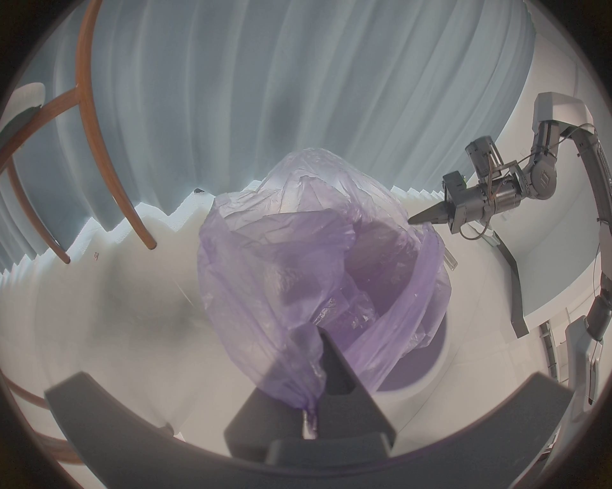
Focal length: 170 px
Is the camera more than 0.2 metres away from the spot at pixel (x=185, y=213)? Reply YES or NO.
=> YES.
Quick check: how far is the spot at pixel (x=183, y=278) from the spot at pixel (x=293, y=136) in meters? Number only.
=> 0.459
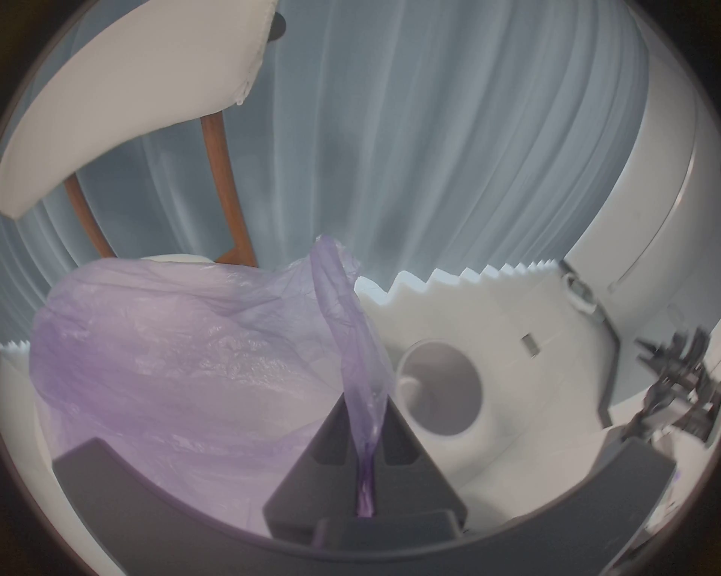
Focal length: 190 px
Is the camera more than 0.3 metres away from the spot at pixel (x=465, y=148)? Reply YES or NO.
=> YES.
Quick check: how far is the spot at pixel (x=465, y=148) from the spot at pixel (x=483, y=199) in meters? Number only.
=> 0.221
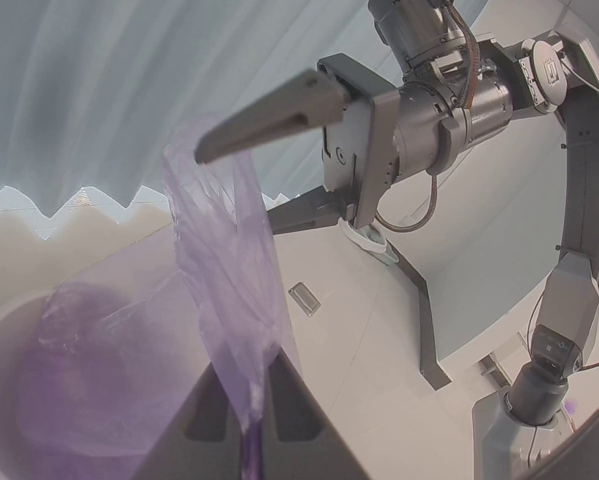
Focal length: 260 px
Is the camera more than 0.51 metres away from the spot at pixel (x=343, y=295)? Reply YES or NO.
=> YES.
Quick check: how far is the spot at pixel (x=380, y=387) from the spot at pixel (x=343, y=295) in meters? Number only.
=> 0.408
